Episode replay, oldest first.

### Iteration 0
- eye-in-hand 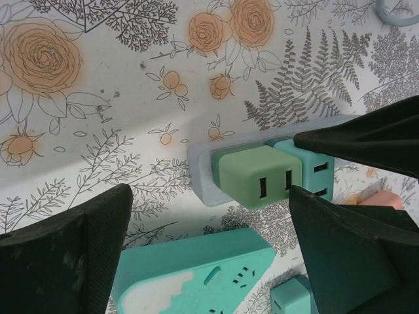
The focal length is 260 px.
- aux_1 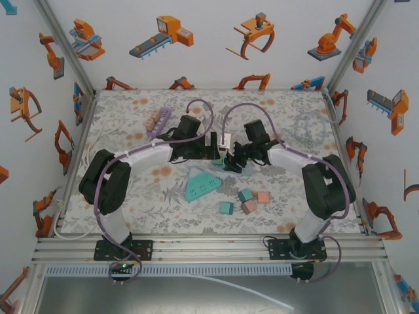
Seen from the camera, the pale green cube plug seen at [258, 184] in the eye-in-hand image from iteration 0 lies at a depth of 14 cm.

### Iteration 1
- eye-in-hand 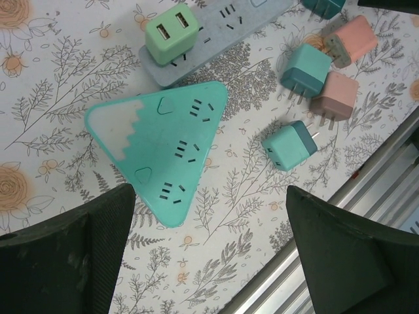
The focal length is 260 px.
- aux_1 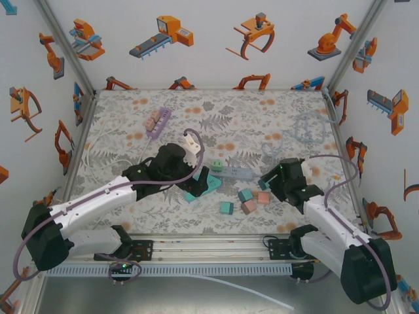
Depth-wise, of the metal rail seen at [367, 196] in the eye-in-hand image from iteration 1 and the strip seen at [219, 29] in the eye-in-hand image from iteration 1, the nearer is the strip.
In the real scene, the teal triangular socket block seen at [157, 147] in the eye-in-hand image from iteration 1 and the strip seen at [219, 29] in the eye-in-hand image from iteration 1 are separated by 13 cm, point to point.
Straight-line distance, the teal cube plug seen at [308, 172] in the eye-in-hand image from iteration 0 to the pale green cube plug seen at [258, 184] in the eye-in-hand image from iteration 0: 4 cm.
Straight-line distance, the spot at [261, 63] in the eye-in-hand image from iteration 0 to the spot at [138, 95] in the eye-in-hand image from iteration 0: 10 cm.
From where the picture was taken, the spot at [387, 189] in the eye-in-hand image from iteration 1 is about 33 cm away.
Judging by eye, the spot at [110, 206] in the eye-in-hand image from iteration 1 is 11 cm from the camera.
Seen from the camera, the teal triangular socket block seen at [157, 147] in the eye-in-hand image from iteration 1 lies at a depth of 23 cm.
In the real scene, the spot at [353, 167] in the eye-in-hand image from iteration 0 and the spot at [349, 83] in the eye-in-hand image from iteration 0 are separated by 9 cm, point to point.
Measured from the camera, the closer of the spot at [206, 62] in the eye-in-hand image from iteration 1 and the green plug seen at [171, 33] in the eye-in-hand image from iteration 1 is the green plug seen at [171, 33] in the eye-in-hand image from iteration 1.
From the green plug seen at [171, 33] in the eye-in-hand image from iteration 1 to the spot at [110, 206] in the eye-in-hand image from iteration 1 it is 15 cm.
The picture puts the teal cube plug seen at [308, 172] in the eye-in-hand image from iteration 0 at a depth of 16 cm.
